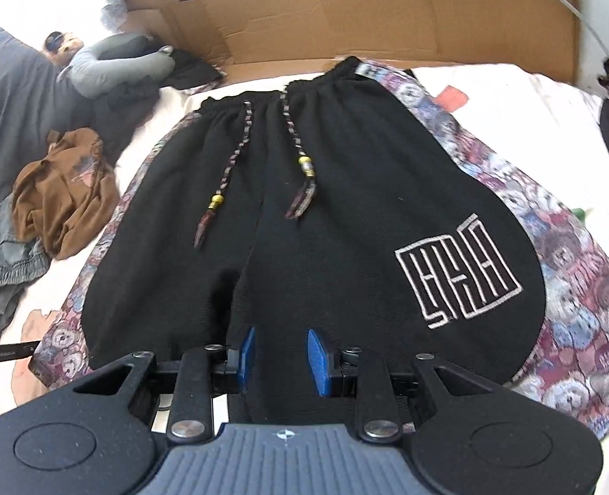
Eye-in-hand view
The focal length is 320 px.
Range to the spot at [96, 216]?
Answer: 44.6 cm
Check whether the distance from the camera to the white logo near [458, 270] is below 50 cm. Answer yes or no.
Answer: yes
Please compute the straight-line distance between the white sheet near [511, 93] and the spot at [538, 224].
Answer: 20.7 cm
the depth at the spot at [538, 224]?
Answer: 22.7 cm
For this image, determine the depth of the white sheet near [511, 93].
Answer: 32.0 cm
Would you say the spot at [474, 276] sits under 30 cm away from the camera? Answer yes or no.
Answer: yes
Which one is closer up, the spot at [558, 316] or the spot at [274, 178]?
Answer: the spot at [558, 316]
